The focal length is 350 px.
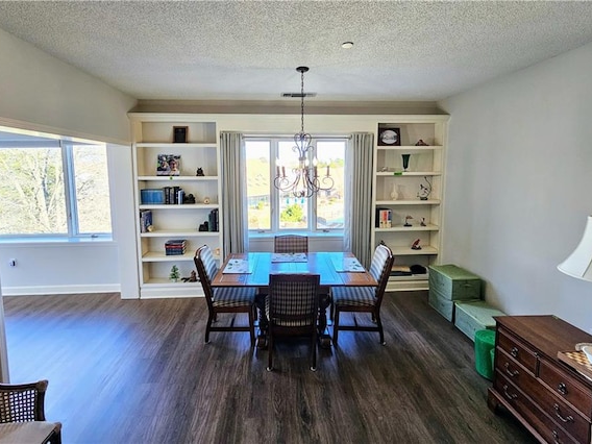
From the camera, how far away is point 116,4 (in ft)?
6.53

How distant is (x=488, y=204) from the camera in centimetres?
403

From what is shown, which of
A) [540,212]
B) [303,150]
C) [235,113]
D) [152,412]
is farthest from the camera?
[235,113]

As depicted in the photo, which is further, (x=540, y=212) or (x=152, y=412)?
(x=540, y=212)

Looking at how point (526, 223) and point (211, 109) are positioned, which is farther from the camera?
point (211, 109)

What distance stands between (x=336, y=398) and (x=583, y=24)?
3.15 metres

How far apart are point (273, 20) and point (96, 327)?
12.1 ft

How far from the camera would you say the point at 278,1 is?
6.51 ft

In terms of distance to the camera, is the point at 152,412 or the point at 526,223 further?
the point at 526,223

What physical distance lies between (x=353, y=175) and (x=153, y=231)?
2.95 m

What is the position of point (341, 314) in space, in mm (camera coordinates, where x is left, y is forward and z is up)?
(-561, 4396, -1152)

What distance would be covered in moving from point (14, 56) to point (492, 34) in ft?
11.2

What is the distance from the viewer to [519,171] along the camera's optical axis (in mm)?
3514

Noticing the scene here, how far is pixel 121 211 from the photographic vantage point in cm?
465

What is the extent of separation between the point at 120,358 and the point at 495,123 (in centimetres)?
455

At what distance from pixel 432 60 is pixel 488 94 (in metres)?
1.28

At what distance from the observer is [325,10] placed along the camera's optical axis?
212cm

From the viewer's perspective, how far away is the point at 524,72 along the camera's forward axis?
11.1ft

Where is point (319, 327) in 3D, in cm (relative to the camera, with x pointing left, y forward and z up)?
(-24, 373, -112)

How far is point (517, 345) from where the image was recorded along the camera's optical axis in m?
2.38

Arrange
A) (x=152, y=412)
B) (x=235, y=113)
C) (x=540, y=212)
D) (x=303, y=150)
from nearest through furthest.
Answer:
(x=152, y=412), (x=540, y=212), (x=303, y=150), (x=235, y=113)

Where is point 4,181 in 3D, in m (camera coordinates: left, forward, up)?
(4.15, 4.85, 0.57)

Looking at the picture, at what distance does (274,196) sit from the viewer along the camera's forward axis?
17.2ft
